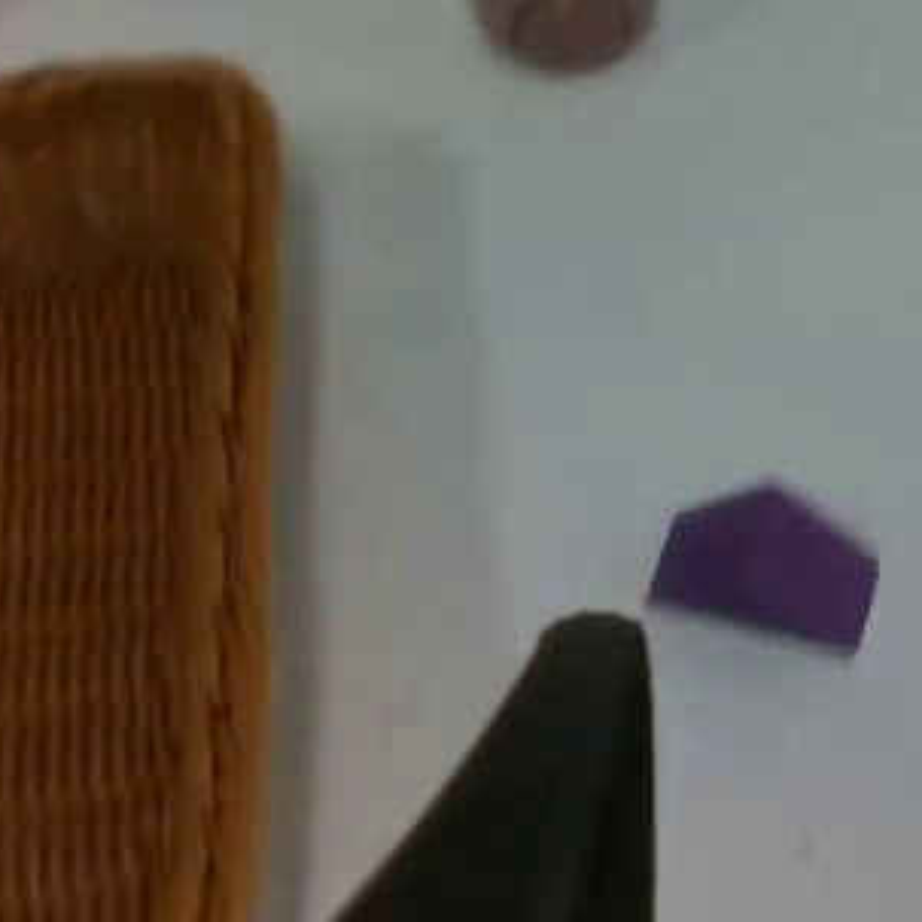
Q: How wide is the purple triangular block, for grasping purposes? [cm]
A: 3.9
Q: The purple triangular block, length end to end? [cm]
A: 5.7
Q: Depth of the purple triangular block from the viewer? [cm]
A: 46.7
